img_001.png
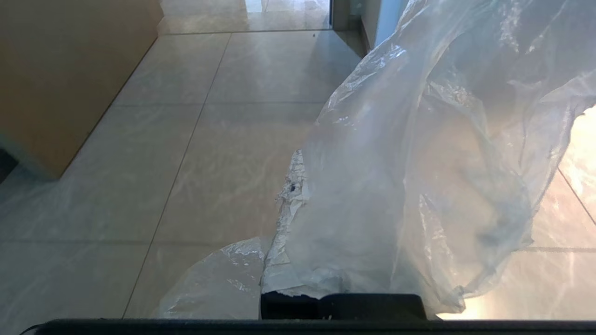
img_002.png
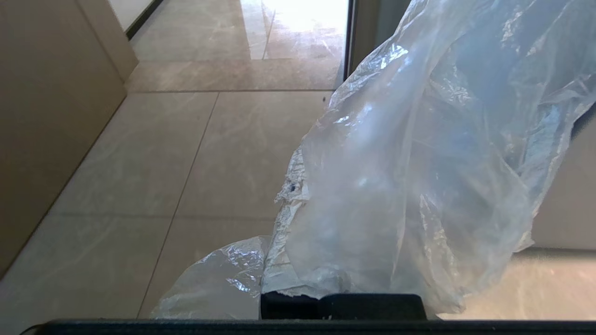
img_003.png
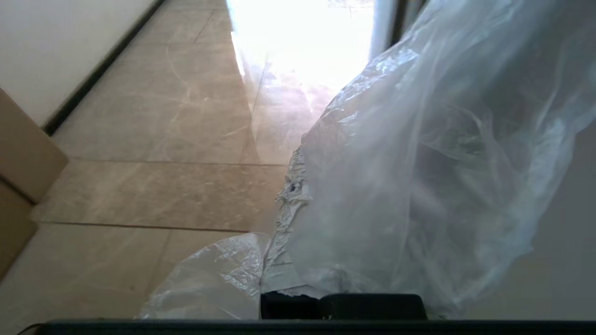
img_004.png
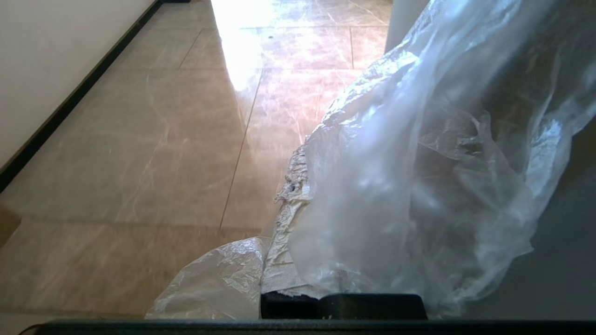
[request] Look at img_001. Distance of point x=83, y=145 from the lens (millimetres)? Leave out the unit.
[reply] 1106
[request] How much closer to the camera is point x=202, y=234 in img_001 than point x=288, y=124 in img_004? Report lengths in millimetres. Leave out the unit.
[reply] 285
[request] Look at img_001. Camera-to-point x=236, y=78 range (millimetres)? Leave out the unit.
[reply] 1341
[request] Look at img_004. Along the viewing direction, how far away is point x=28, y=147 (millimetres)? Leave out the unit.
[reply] 1073
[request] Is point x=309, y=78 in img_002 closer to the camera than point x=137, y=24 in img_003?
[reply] yes
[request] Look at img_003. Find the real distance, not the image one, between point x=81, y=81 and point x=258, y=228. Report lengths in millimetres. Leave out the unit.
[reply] 1091
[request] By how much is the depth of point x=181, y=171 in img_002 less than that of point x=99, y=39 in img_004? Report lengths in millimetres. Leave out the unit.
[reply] 396
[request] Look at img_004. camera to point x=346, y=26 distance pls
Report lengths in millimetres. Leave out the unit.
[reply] 1623
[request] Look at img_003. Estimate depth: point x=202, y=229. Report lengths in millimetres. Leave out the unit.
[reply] 862
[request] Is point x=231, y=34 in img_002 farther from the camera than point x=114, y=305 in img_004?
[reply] yes
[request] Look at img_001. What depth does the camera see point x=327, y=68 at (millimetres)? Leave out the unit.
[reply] 1365
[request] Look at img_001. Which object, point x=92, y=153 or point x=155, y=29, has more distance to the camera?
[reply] point x=155, y=29
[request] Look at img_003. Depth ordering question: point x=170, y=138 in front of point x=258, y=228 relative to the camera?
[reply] no
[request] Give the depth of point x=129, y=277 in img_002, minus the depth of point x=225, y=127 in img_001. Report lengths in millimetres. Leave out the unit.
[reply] -362
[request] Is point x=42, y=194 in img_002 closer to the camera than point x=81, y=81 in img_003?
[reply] yes
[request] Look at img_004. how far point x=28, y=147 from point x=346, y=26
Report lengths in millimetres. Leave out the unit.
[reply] 1517
